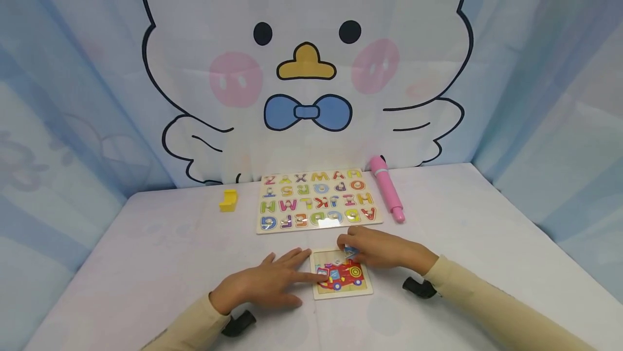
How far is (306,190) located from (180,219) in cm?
32.5

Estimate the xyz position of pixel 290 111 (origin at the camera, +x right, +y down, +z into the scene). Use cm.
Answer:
(-4.8, -18.1, 58.6)

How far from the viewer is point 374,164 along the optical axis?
0.696m

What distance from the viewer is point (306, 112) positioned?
589 millimetres

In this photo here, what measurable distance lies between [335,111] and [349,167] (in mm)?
207

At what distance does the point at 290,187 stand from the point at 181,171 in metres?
0.297

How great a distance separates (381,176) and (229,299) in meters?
0.473

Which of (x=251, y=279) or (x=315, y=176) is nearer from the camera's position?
(x=251, y=279)

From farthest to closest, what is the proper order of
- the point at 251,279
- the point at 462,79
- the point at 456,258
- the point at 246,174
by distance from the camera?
1. the point at 246,174
2. the point at 462,79
3. the point at 456,258
4. the point at 251,279

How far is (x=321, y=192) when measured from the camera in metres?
0.635

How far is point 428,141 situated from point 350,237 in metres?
0.400

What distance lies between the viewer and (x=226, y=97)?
0.482 metres

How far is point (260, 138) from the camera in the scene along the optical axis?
623 millimetres

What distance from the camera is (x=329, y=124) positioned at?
598 mm

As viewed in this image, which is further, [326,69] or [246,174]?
[246,174]

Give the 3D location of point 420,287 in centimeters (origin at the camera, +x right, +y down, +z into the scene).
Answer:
(18.5, 20.3, 39.4)

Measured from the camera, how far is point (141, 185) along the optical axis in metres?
0.679

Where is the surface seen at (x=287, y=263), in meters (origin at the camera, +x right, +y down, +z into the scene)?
(-0.041, 0.176, 0.438)

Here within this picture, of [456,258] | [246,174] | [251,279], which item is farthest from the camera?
[246,174]

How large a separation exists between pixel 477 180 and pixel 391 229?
0.324 meters

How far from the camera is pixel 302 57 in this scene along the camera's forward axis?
1.646ft

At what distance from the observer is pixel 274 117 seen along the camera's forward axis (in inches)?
23.10

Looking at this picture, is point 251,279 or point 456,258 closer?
point 251,279
